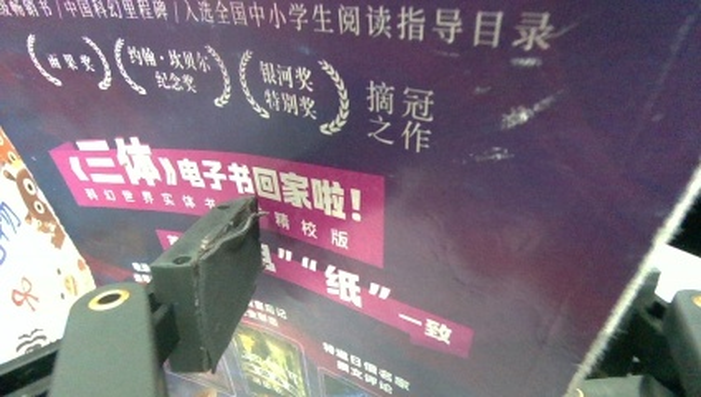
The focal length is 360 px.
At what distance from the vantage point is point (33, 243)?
9.67 inches

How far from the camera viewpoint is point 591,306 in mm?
70

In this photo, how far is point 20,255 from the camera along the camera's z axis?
0.229m

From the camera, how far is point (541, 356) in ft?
0.320

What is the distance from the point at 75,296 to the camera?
274 mm

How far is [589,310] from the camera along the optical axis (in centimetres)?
7.1

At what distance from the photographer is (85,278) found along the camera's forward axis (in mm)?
299
